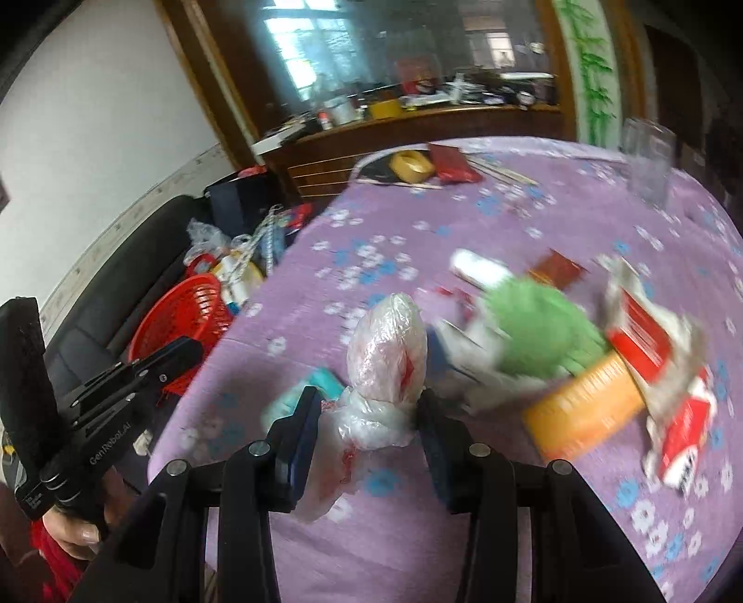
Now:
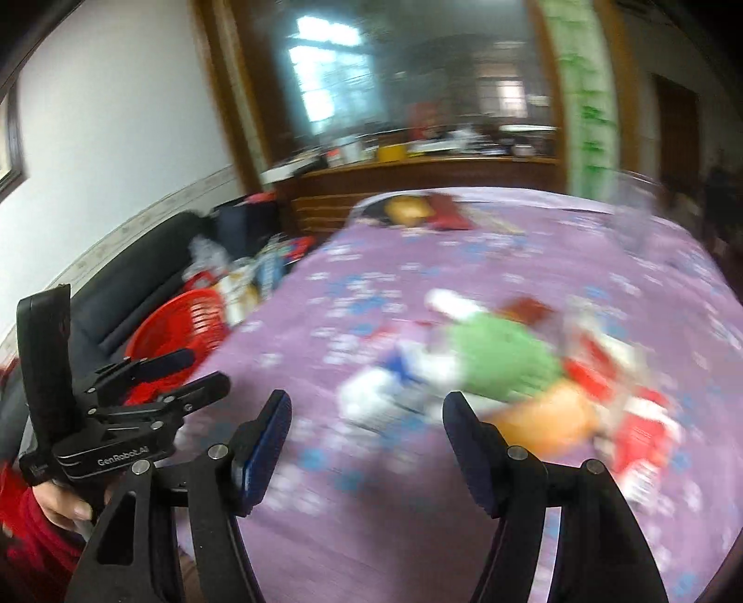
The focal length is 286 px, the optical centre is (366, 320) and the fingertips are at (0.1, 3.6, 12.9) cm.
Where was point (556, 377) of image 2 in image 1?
[599, 351]
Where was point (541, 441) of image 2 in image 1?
[587, 427]
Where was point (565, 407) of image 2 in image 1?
[611, 386]
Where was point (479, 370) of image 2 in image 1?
[520, 348]
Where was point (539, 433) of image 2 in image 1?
[584, 417]
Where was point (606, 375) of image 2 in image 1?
[654, 350]
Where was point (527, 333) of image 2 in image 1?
[563, 300]
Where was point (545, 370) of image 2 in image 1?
[588, 343]
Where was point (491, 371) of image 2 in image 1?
[533, 348]
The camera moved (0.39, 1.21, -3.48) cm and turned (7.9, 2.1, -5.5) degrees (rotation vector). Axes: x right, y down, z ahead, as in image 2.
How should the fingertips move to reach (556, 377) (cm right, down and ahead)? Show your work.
Same point in image 1: (599, 351)
Lens distortion: large, but it mostly cancels out here
Corrected for the turn = (599, 351) rotated by (-7.9, -2.1, 5.5) degrees = (583, 412)
Shift in y = 412 − 377 = 35 px
Pixels from centre = 412 − 320 = 92 px
Depth = (focal length × move down − pixels from centre × move ahead) / shift = (286 × 1.21 − 92 × (-3.48)) / 35 = (346.06 − (-320.16)) / 35 = 666.22 / 35 = 19.0 cm
Right of the camera ≈ 15.3 cm
Down from the camera ≈ 4.6 cm
From the fingertips = (right, down, depth) − fingertips = (15.3, 4.6, 19.0) − (0.1, 3.6, 12.9) = (15.2, 1.0, 6.1) cm
Between the fingers? no
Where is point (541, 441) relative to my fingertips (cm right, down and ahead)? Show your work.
Same point in image 1: (587, 427)
Lens distortion: too large to triangulate
Depth ≈ 15.9 cm
Right of the camera ≈ 12.3 cm
Down from the camera ≈ 8.5 cm
From the fingertips = (right, down, depth) − fingertips = (12.3, 8.5, 15.9) − (0.1, 3.6, 12.9) = (12.2, 4.9, 3.0) cm
Between the fingers? no
